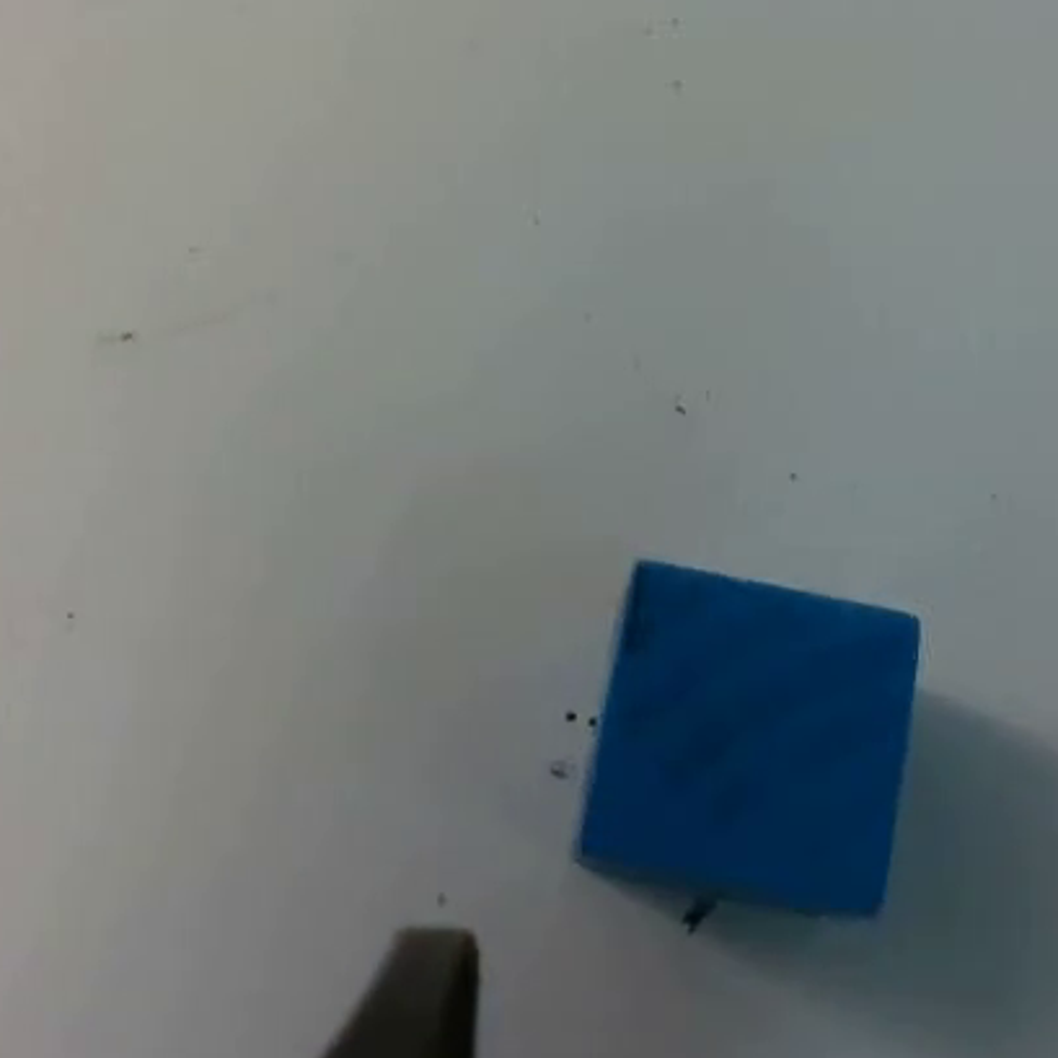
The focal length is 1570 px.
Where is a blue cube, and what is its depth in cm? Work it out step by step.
Position in the image: (761, 699)
Edges: (725, 898), (784, 591)
Span in the image = sqrt((784 - 725)**2 + (898 - 591)**2) = 313 px
True span ~ 5.2 cm
Distance = focal length * true span / span in the image = 1570 * 5.2 / 313 = 26.1 cm
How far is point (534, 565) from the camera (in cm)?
31.6
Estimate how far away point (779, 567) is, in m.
0.32
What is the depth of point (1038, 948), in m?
0.30
